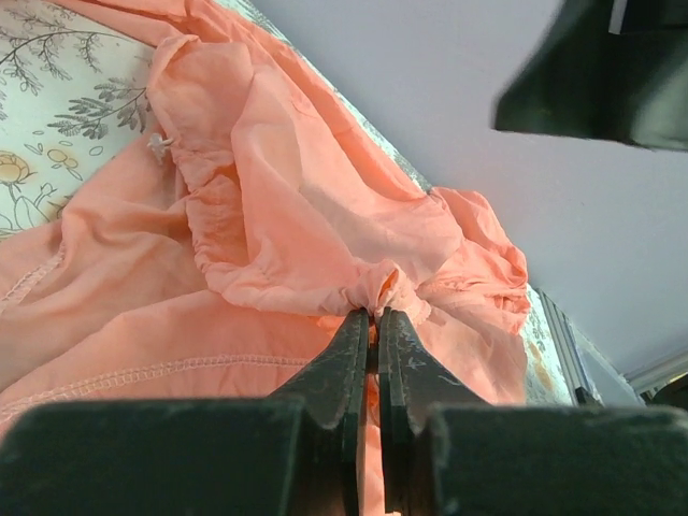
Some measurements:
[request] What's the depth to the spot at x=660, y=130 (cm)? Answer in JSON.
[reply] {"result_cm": 14.4}
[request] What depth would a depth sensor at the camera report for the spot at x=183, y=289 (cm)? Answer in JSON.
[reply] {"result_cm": 24.3}
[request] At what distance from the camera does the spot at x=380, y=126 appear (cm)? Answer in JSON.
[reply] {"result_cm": 66.8}
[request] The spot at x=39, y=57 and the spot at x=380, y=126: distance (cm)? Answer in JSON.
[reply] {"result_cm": 45.6}
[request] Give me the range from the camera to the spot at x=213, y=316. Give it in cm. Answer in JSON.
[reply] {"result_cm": 21.4}
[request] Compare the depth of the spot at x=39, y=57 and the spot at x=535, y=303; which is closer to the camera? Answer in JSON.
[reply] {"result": "spot at x=39, y=57"}
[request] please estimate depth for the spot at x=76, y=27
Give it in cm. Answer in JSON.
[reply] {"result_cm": 32.0}
